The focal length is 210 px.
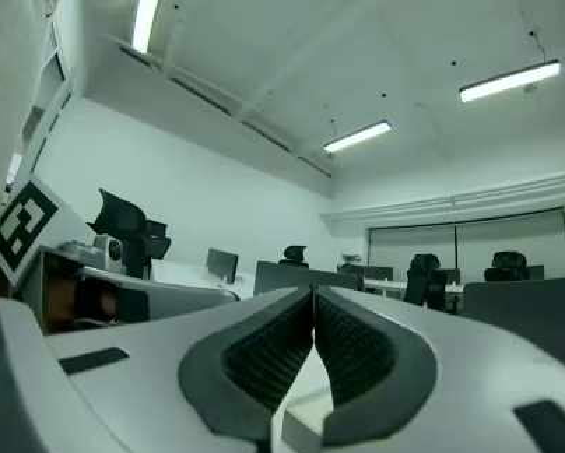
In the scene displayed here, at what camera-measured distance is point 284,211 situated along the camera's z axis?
4062 mm

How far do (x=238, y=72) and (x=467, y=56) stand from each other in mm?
3235

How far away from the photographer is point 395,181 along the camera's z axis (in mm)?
3538

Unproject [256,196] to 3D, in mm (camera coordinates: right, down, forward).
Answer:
(-466, -524, 3736)

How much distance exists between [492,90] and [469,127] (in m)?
1.393

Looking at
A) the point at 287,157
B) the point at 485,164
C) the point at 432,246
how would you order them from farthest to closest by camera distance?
1. the point at 287,157
2. the point at 432,246
3. the point at 485,164

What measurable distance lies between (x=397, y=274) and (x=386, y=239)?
0.754 metres

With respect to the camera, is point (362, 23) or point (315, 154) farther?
point (315, 154)

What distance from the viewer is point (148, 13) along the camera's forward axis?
1198 millimetres

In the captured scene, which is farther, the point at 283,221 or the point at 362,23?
the point at 283,221

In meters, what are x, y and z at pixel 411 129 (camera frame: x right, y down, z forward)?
(2.188, -1.591, 2.872)

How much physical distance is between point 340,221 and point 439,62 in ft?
11.870

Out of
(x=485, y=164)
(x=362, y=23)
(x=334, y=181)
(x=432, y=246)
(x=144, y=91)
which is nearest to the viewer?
(x=362, y=23)

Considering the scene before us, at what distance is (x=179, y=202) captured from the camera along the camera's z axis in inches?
117.96

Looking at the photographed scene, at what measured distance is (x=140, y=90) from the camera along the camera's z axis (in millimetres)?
2602

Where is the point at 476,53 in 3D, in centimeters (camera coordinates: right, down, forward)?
(225.9, -193.9, 128.5)

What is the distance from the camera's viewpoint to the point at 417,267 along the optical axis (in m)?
1.554

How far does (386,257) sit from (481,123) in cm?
304.7

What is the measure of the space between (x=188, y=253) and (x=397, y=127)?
3901mm

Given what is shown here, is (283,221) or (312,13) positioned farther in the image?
(283,221)

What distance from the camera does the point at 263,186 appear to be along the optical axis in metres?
3.842

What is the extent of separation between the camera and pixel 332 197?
15.995 ft

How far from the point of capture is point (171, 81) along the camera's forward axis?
2880mm
